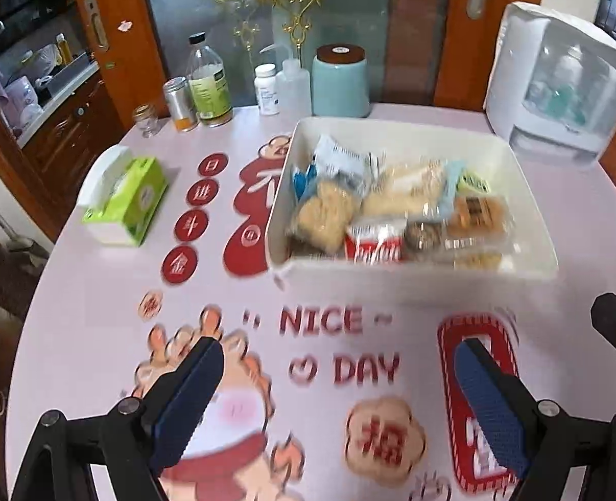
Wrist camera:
### The table at (x=593, y=216) — depth?
1) 0.190 meters
2) 0.396 meters
3) 0.091 meters
4) 0.825 meters
2) 0.396 meters

### Please report the distance between the lens and the brown lid at (x=340, y=55).
1) 0.467 meters
2) 0.264 meters
1) 0.467 meters

### Determine whether the green tissue box at (x=126, y=201) is located at a distance greater than 0.5 meters from the camera.
1) No
2) Yes
1) No

### What's the length of the vector from point (x=216, y=375) to the brown lid at (x=340, y=55)?
1) 0.533 meters
2) 0.122 meters
3) 1.113 meters
4) 0.255 meters
1) 0.533 meters

### Less than 0.2 meters between the lens and point (x=239, y=423)?
1) No
2) Yes
1) No

### Give the depth of the white domed plastic cabinet at (x=563, y=78) relative to the camera.
1) 0.200 meters
2) 0.346 meters
3) 0.115 meters
2) 0.346 meters

### Quick one: depth of point (x=195, y=83)?
1) 0.504 meters
2) 0.773 meters
3) 1.818 meters
4) 1.185 meters
1) 0.504 meters

### camera distance: point (x=96, y=84) less than point (x=408, y=312)?
1) No
2) Yes
1) No

